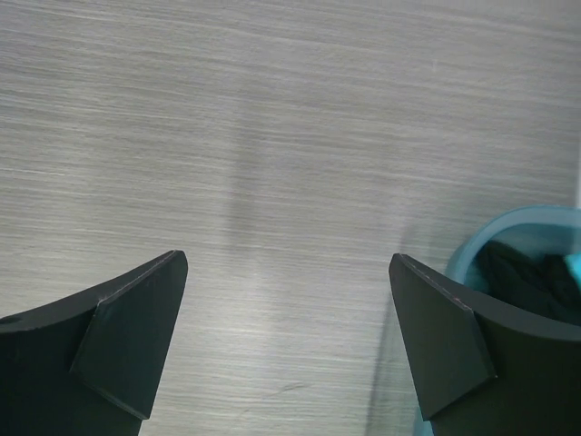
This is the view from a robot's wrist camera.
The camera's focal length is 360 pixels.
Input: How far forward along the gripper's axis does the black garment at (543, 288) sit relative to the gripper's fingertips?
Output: 7.6 centimetres forward.
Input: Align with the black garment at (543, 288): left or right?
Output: That's right.
